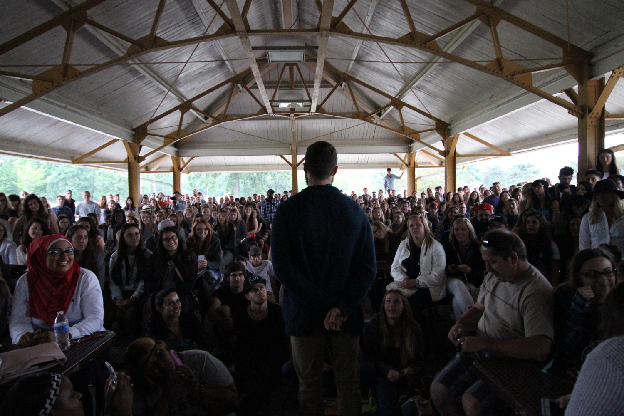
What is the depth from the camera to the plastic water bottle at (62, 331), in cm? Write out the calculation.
Edge pixels: (59, 311), (63, 350)
True size across the line of sight ~ 22.0 cm
Apparent size = sqrt((63 - 59)**2 + (350 - 311)**2) = 39 px
Focal length ~ 370 px
Depth = focal length * true size / apparent size = 370 * 22.0 / 39 = 208.7 cm
